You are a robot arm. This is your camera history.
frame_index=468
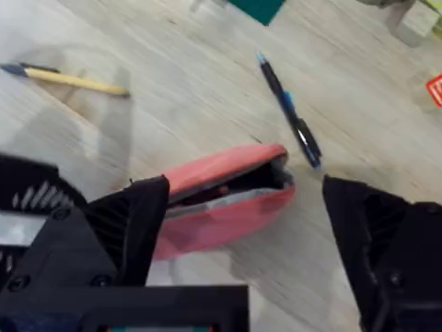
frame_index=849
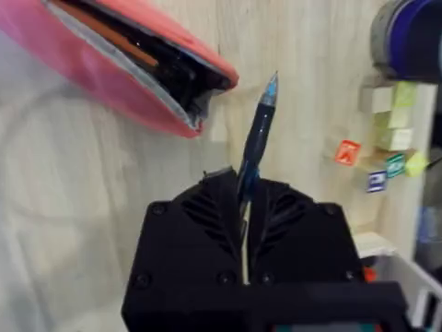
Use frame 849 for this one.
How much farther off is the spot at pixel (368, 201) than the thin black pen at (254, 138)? 294 millimeters
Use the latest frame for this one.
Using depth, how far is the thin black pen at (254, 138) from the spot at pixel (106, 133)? 212 millimeters
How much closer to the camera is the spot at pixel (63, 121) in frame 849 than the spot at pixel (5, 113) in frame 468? 59 millimeters
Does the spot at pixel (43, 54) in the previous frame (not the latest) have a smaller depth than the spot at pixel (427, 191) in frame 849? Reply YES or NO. YES
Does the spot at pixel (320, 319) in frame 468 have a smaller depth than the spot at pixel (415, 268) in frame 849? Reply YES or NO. YES
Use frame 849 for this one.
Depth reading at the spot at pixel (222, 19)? 349 millimeters
